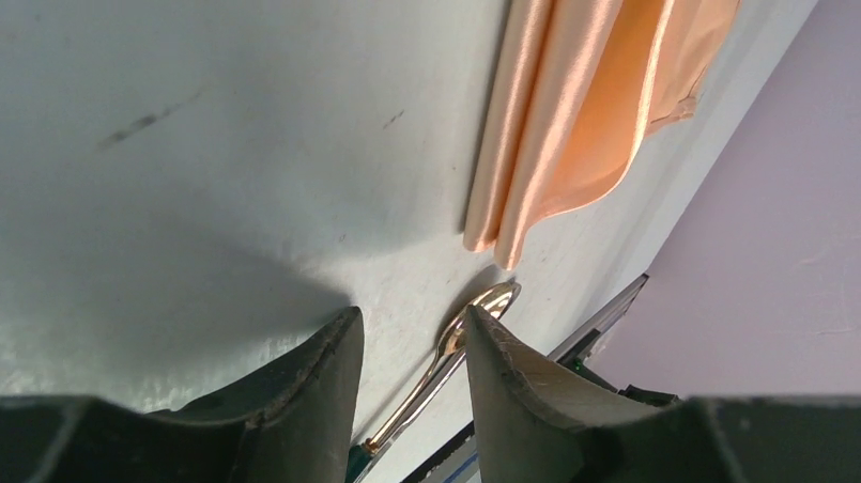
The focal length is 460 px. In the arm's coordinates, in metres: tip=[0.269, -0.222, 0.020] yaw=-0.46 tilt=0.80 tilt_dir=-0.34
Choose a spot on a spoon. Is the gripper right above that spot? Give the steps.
Spoon: pixel (494, 299)
Spot straight below the gripper: (378, 292)
Gap right in the picture: about 0.070 m
Gap up in the picture: about -0.061 m
Picture right, in the arm's axes = (cos(yaw), sin(yaw)) = (cos(-0.46), sin(-0.46)) = (0.896, -0.444)
Picture up, in the arm's axes = (-sin(yaw), cos(yaw)) = (0.444, 0.896)
Move = gap right * picture right + gap up * picture up = 0.070 * (0.896, -0.444) + (-0.061) * (0.444, 0.896) = (0.036, -0.086) m
Goal = tip + move = (0.269, -0.222) + (0.036, -0.086) = (0.305, -0.308) m
Length of the move = sqrt(0.036^2 + (-0.086)^2) = 0.093 m
Lined up (within 0.02 m)? 0.093 >= 0.02, so no
